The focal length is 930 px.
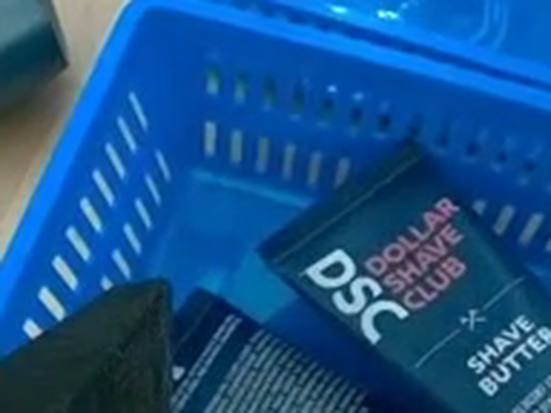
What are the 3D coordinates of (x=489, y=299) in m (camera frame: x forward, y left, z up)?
(0.189, -0.043, -0.019)

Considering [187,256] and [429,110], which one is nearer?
[429,110]

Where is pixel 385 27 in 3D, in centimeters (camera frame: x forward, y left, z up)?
(20.4, -2.5, 4.0)

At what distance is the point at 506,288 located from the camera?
0.190 metres

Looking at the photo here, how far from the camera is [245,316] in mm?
222

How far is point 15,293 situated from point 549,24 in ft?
0.590

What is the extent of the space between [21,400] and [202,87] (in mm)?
152

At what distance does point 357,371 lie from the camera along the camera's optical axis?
0.202 meters

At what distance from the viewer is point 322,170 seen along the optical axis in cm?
23.4

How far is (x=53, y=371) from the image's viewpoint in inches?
3.12

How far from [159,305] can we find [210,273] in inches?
5.49

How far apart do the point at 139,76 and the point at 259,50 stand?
2.7 cm

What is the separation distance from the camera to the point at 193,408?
0.209 metres

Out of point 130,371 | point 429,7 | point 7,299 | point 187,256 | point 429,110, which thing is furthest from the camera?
point 429,7

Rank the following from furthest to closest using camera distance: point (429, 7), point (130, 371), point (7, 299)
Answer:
point (429, 7)
point (7, 299)
point (130, 371)

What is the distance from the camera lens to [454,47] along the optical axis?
202 millimetres

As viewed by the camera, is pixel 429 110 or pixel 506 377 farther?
pixel 429 110

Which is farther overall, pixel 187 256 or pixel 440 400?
pixel 187 256

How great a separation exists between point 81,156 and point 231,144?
0.053 metres

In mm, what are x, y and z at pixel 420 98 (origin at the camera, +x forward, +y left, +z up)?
(205, -32, 24)

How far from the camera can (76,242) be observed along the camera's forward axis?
0.645 feet

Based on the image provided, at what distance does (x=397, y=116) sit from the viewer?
0.693 feet

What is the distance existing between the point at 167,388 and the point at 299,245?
0.106m
